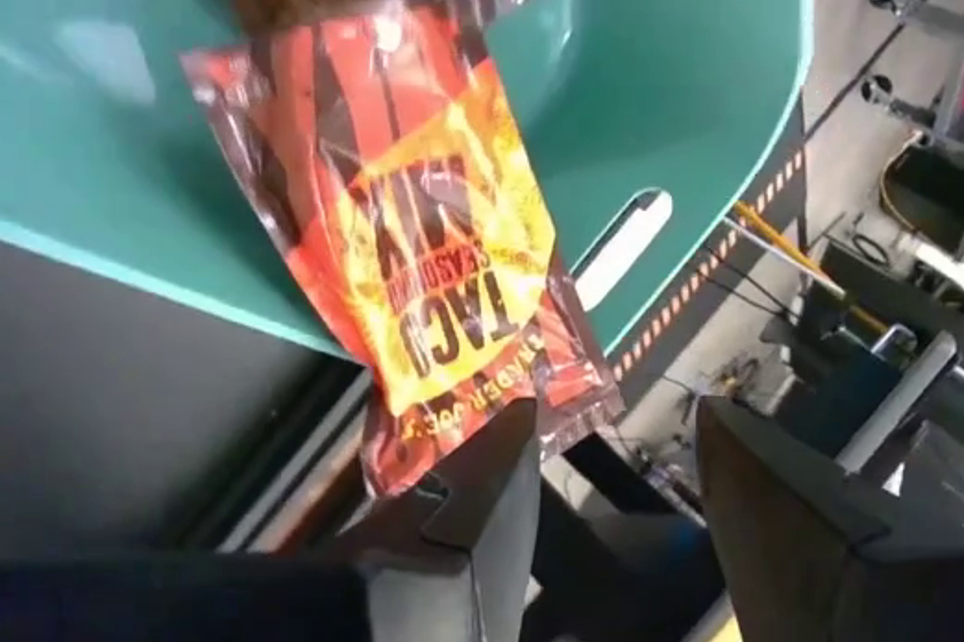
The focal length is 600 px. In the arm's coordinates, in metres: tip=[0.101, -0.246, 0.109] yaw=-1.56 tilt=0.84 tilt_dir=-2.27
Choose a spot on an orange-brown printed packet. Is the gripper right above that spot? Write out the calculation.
Orange-brown printed packet: at (420, 246)
Spot straight below the gripper: (427, 234)
Error right in the image ≈ -0.003 m
Error up in the image ≈ -0.002 m
Image right, in the arm's axes = (cos(yaw), sin(yaw)) = (cos(-1.56), sin(-1.56)) = (0.011, -1.000)
Image up, in the arm's axes = (-sin(yaw), cos(yaw)) = (1.000, 0.011)
Move = error right × image right + error up × image up = -0.003 × (0.011, -1.000) + (-0.002) × (1.000, 0.011) = (-0.002, 0.003) m
New position = tip + move = (0.101, -0.246) + (-0.002, 0.003) = (0.099, -0.243) m
Distance to move = √((-0.002)² + 0.003²) = 0.004 m
Lined up (within 0.02 m)? 0.004 < 0.02, so yes
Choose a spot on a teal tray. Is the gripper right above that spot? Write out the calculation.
Teal tray: at (689, 108)
Spot straight below the gripper: (427, 234)
Error right in the image ≈ 0.092 m
Error up in the image ≈ -0.001 m
Image right, in the arm's axes = (cos(yaw), sin(yaw)) = (cos(-1.56), sin(-1.56)) = (0.011, -1.000)
Image up, in the arm's axes = (-sin(yaw), cos(yaw)) = (1.000, 0.011)
Move = error right × image right + error up × image up = 0.092 × (0.011, -1.000) + (-0.001) × (1.000, 0.011) = (0.000, -0.092) m
New position = tip + move = (0.101, -0.246) + (0.000, -0.092) = (0.101, -0.338) m
Distance to move = √(0.000² + (-0.092)²) = 0.092 m
Lined up (within 0.02 m)? 0.092 ≥ 0.02, so no
